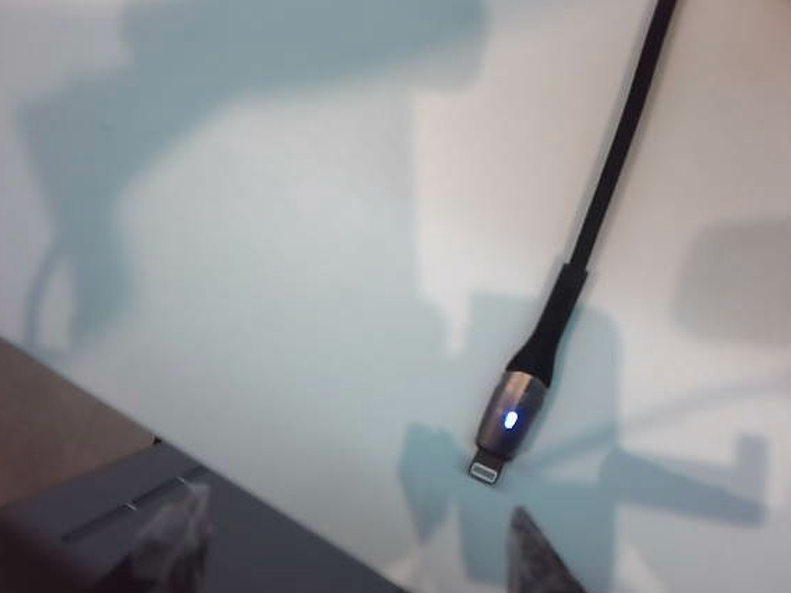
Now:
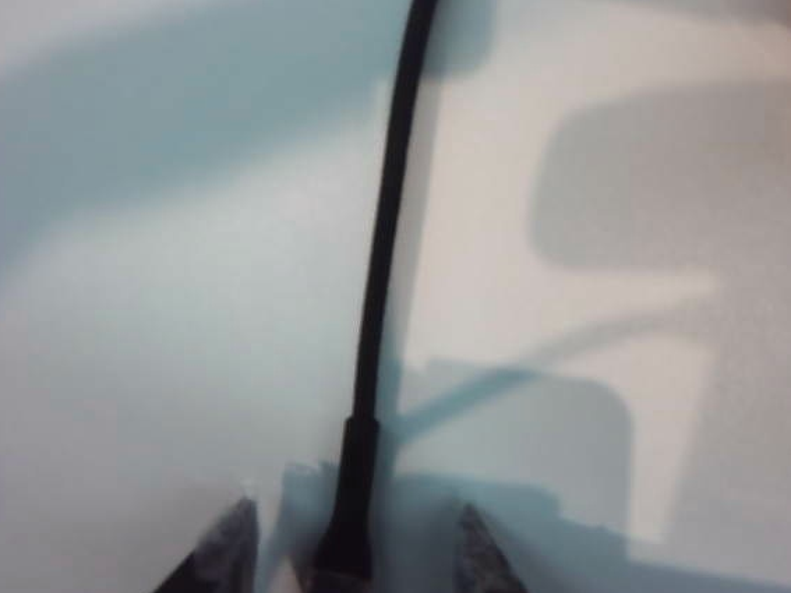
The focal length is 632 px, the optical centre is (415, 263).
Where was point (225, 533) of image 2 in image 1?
on the gripper
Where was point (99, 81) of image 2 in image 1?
out of view
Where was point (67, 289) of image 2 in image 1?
[228, 131]
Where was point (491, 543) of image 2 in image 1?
on the gripper
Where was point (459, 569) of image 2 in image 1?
on the gripper
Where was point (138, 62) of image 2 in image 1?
out of view
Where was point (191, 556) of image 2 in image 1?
on the gripper
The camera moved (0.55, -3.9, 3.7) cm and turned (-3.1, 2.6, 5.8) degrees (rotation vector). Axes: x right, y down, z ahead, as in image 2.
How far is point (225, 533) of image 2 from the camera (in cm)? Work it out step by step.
Match in image 1: it moves with the camera, so can't triangulate
Estimated depth ≈ 8.3 cm
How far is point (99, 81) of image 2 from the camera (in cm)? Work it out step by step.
Match in image 1: out of view, so can't triangulate
Estimated depth ≈ 10.4 cm
